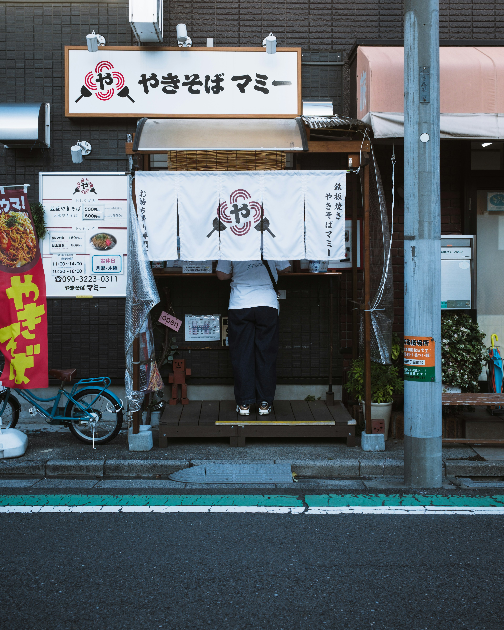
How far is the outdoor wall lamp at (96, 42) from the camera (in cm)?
681.6
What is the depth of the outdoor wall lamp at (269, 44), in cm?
681.6
